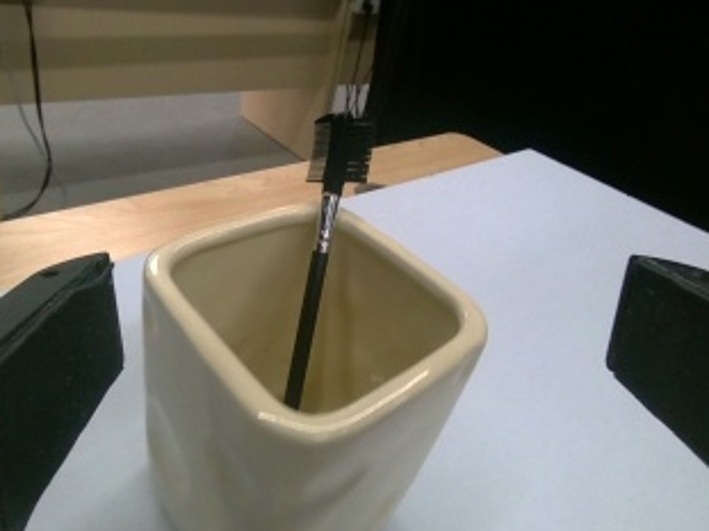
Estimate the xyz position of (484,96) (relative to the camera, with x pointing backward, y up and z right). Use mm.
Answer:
(-1323, 441, 337)

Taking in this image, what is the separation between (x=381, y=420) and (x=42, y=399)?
2.80 inches

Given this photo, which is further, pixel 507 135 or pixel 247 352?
pixel 507 135

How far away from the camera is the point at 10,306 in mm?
67

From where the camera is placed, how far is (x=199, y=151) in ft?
6.578

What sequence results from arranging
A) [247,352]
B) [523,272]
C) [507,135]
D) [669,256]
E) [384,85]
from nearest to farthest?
[247,352] < [523,272] < [669,256] < [507,135] < [384,85]

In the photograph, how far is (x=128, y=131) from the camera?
2.024 m

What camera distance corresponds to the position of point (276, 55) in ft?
5.605

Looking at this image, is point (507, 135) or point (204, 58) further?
point (204, 58)

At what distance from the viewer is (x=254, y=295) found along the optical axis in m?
0.179

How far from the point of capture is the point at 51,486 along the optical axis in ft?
0.594

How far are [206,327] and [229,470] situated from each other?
0.036 metres

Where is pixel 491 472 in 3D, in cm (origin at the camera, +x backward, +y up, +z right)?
(-23.7, -9.7, 6.3)

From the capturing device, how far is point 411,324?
16.8cm

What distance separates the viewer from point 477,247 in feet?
1.336

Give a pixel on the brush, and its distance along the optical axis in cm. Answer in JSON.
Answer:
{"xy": [313, 292], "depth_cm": 16.6}

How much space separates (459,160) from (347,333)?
453 millimetres

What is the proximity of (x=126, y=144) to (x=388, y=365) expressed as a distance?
6.713ft
